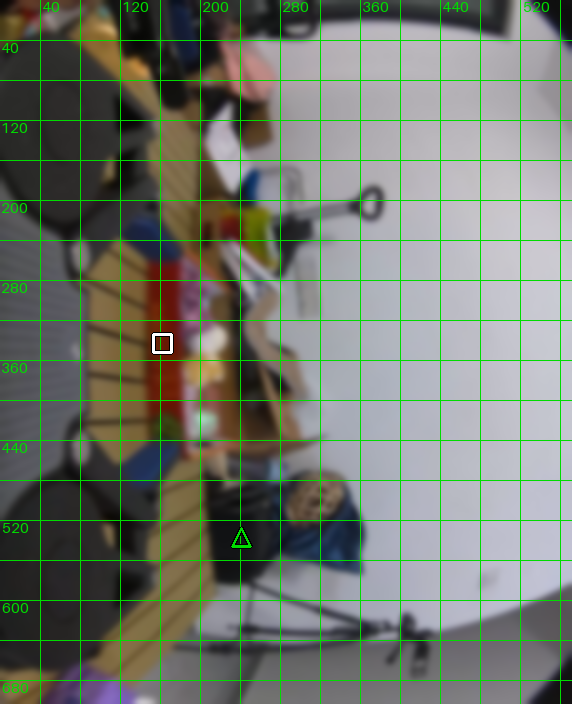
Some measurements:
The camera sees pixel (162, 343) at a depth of 48.2 centimetres.
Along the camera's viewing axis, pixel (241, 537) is 76.2 centimetres out.
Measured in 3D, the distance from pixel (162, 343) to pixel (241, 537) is 58.0 centimetres.
